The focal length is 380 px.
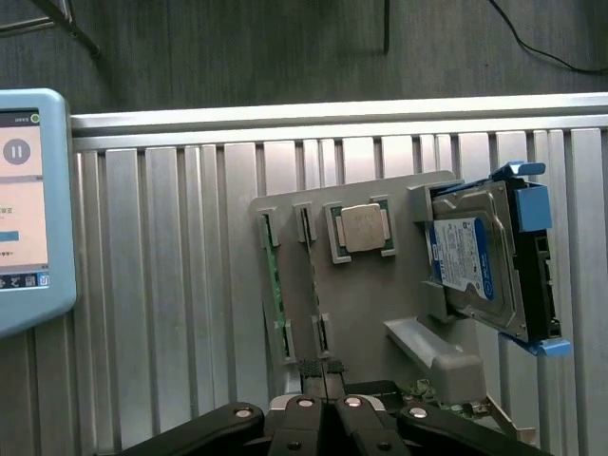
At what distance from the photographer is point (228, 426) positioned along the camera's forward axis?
9.6cm

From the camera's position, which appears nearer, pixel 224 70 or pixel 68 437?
pixel 68 437

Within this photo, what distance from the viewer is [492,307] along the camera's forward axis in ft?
0.852

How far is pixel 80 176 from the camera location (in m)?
0.368

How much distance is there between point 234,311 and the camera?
0.372 m

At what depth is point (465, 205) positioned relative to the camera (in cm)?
27.8

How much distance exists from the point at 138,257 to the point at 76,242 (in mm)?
57

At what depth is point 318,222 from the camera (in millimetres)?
369

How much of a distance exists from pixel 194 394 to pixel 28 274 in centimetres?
19.2

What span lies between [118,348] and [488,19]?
1.487 meters

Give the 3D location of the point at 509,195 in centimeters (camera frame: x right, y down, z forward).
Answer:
(12.6, -2.3, 22.7)

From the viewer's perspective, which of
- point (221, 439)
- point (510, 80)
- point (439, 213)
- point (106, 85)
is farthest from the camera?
point (510, 80)

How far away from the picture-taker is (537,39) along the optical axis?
4.199 feet

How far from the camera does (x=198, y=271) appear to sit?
14.62 inches

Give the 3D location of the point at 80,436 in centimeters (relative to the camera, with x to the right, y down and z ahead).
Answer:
(-22.4, 20.5, 37.1)

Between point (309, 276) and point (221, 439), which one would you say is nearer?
point (221, 439)

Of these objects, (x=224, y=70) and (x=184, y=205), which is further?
(x=224, y=70)

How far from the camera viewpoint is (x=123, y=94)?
1193 mm

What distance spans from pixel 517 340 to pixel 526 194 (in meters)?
0.095

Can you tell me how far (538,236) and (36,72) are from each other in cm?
147.3

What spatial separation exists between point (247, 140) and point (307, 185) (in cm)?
7.5

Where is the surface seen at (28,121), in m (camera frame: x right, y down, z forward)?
(-0.254, -0.103, 0.341)

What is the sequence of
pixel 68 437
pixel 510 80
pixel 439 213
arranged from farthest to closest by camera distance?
pixel 510 80 > pixel 68 437 > pixel 439 213
